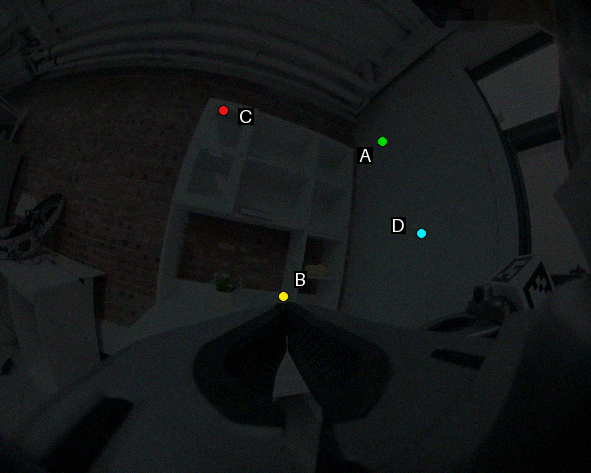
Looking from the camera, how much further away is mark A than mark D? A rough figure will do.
31 cm
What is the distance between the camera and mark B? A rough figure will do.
103 cm
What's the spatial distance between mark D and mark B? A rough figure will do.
92 cm
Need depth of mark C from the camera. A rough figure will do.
70 cm
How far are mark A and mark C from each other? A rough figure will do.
121 cm
